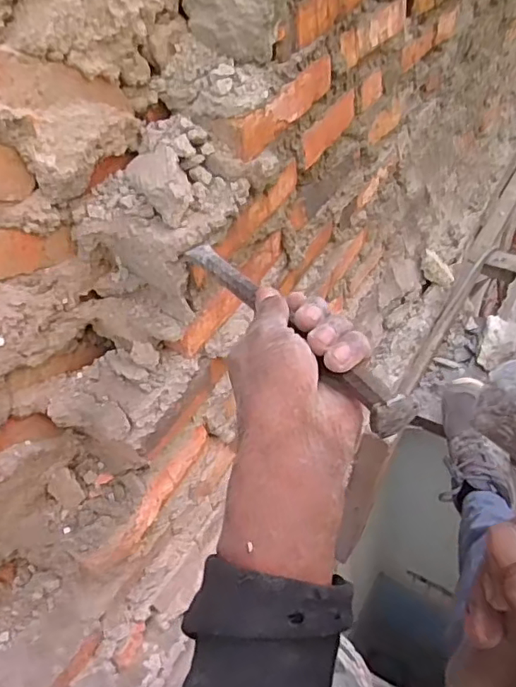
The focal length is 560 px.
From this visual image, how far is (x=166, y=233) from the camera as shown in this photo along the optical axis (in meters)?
0.492

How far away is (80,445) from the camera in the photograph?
23.02 inches

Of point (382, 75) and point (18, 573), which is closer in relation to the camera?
point (18, 573)

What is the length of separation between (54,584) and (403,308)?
2.373ft

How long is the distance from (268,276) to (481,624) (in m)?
0.439

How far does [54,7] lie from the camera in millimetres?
415

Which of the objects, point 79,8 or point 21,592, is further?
point 21,592

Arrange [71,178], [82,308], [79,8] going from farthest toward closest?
[82,308] → [71,178] → [79,8]

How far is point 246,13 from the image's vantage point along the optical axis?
18.87 inches

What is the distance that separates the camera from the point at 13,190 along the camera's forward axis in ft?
1.483

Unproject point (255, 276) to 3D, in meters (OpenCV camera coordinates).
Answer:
(-0.001, -0.073, 0.616)

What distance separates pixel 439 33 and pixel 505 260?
0.664 meters

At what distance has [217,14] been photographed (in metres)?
0.494

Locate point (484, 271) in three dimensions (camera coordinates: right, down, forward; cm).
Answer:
(56.3, -17.8, 134.8)

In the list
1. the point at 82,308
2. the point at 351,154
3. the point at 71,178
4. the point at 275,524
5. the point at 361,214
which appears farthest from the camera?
the point at 361,214

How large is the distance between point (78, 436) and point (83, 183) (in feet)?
0.815

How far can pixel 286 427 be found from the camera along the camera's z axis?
292 millimetres

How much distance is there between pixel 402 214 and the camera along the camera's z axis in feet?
3.075

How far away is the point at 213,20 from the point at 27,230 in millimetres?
242

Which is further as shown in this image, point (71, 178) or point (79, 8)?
point (71, 178)

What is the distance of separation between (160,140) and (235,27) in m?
0.116

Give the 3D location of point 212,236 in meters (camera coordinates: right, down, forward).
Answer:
(-0.039, -0.094, 0.503)

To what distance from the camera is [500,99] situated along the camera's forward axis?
4.093 feet
